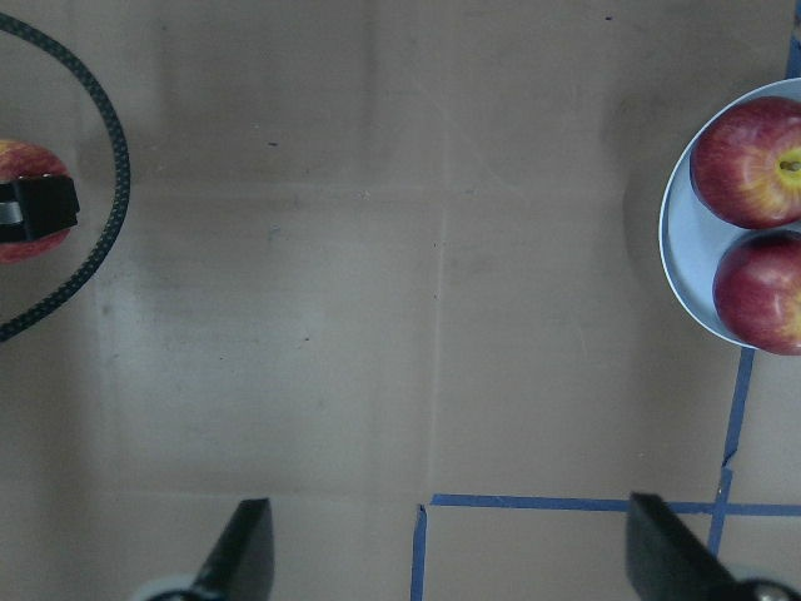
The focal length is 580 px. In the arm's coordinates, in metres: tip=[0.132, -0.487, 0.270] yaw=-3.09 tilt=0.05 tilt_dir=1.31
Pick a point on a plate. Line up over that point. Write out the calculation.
Plate: pixel (693, 238)
Going straight down, the gripper lands at: (425, 321)
Offset right in the picture ≈ 0.188 m
Offset up in the picture ≈ 0.057 m
Picture right, in the arm's axes = (cos(yaw), sin(yaw)) = (cos(-3.09), sin(-3.09)) = (-0.999, -0.052)
Picture up, in the arm's axes = (-sin(yaw), cos(yaw)) = (0.052, -0.999)
Move = offset right × picture right + offset up × picture up = 0.188 × (-0.999, -0.052) + 0.057 × (0.052, -0.999) = (-0.185, -0.067) m
Goal = tip + move = (0.132, -0.487) + (-0.185, -0.067) = (-0.053, -0.554) m
Distance to move = √((-0.185)² + (-0.067)²) = 0.197 m
Lined up before the move (within 0.02 m)? 0.197 ≥ 0.02, so no
